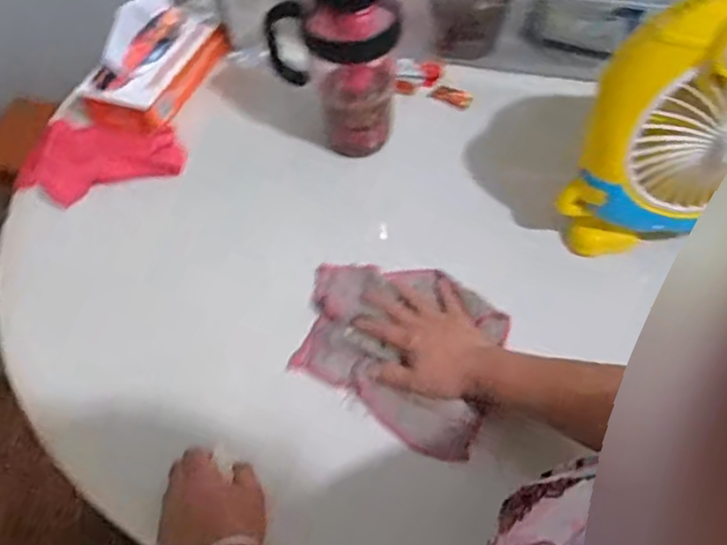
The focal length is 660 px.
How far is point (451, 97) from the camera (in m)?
0.874
